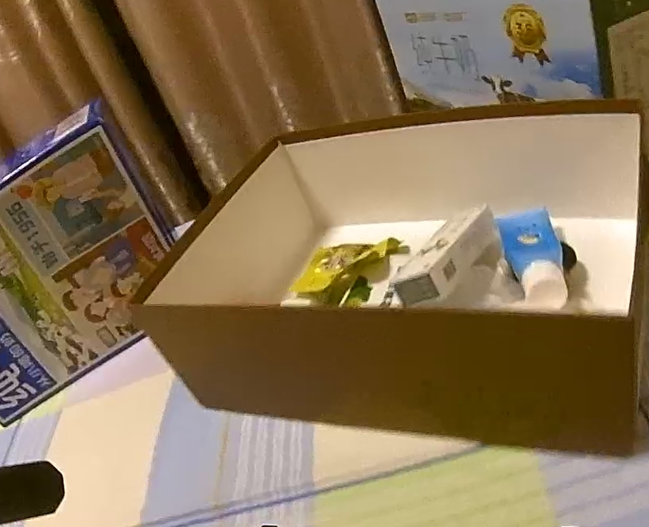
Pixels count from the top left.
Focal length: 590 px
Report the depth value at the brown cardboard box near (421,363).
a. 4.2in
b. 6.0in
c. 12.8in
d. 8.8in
c. 12.8in

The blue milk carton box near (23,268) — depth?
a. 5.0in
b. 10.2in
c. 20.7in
c. 20.7in

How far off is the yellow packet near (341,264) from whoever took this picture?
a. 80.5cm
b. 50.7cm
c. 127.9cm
b. 50.7cm

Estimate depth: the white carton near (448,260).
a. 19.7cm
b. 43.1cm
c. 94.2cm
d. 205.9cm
b. 43.1cm

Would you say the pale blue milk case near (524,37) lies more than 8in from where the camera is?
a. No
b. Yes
b. Yes

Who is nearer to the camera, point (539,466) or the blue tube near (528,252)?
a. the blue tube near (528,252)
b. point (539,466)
b. point (539,466)

